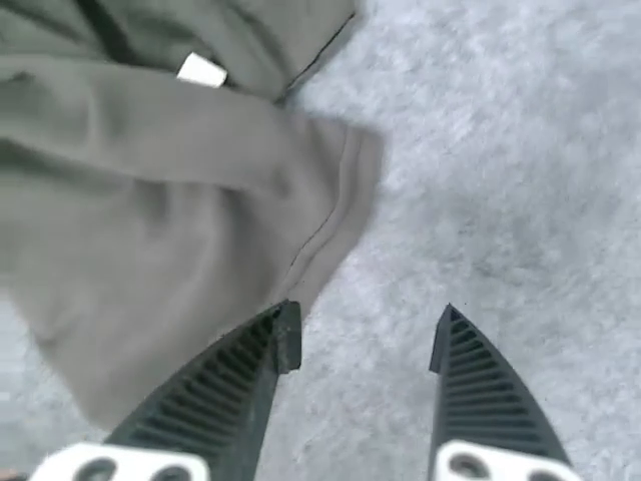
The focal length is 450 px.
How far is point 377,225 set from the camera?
21.6cm

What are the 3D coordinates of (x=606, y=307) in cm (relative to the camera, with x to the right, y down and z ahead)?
(14.8, 3.6, 24.3)

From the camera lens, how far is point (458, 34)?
19.4cm

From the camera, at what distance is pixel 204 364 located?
0.101 m

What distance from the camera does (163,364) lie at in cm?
22.4

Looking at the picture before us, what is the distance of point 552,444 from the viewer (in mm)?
79

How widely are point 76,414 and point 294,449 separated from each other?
0.113 m

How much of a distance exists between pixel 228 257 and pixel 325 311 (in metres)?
0.055

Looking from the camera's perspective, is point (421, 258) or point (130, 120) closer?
point (130, 120)

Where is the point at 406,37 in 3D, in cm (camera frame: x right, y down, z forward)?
(3.2, -8.6, 19.2)

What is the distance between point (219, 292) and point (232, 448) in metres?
0.140

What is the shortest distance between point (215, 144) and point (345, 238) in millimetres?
73

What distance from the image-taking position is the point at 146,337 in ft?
0.719

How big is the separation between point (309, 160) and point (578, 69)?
0.128 meters

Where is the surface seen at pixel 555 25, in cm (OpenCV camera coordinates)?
(9.8, -9.4, 19.7)

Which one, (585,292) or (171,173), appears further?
(585,292)

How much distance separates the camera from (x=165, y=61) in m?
0.185

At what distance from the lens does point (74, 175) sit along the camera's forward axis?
19.5 centimetres

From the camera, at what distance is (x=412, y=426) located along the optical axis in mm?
251

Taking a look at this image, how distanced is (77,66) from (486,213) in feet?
0.620

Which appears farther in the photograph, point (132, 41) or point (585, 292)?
point (585, 292)
